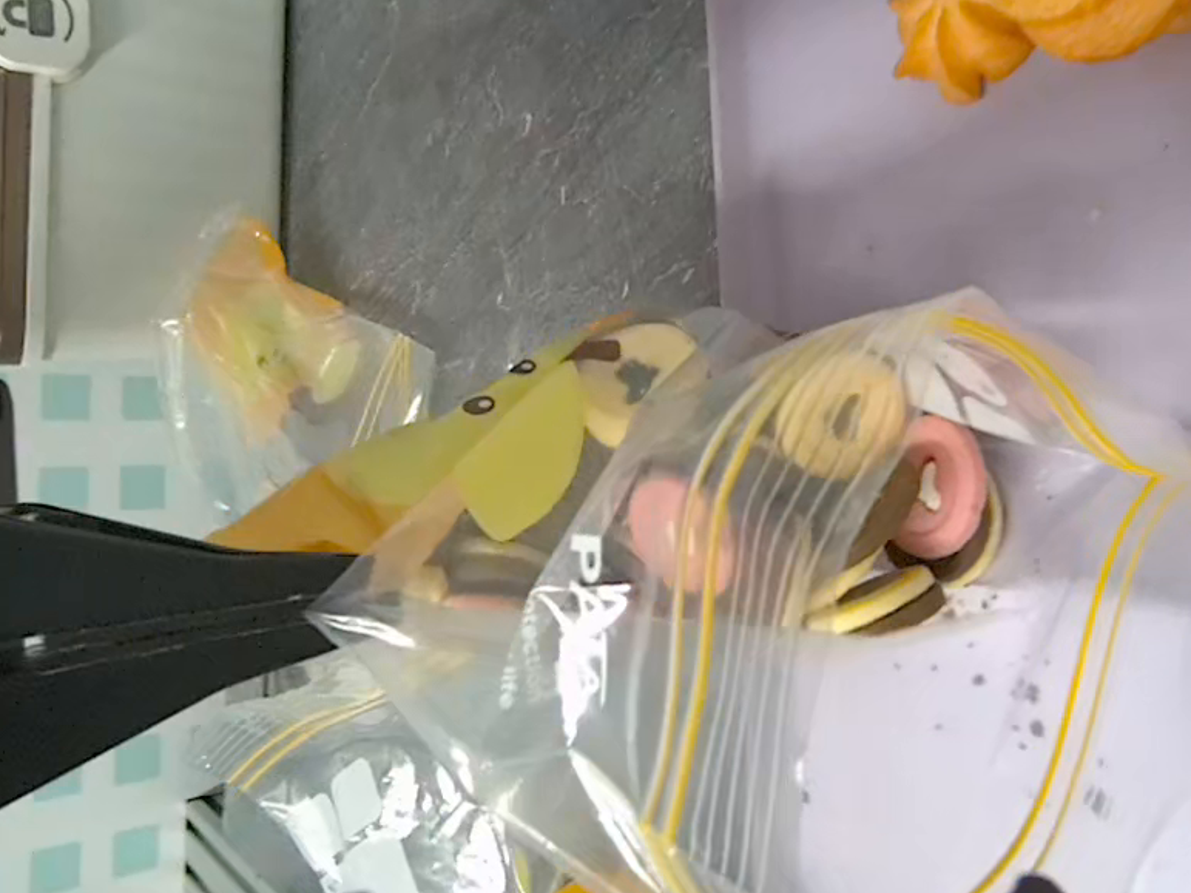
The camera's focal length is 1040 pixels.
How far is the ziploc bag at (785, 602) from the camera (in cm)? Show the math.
Real size ≈ 13.7 cm
Edges: (570, 487), (1172, 808)
Apparent size = √((1172 − 570)² + (808 − 487)²) = 682 px
Distance from the camera = focal length × real size ÷ apparent size = 1040 × 13.7 ÷ 682 = 20.9 cm
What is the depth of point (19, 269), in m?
0.527
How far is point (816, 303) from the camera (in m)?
0.287
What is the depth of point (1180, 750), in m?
0.206
